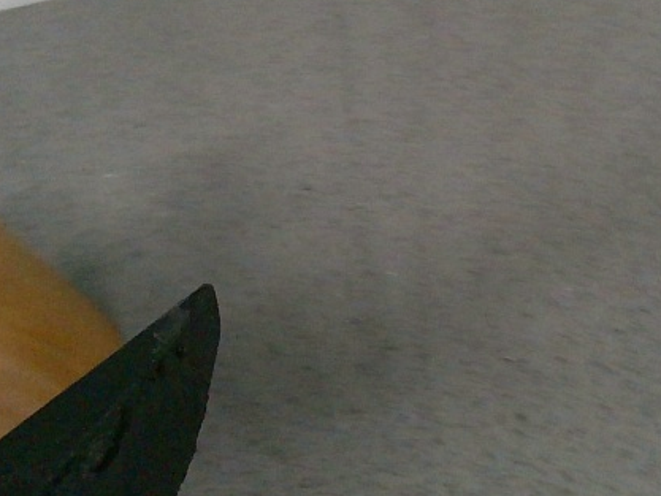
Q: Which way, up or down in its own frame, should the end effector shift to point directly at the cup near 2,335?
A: Down
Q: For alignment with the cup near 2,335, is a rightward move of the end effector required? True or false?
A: False
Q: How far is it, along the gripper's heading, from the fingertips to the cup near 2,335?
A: About 3.7 inches
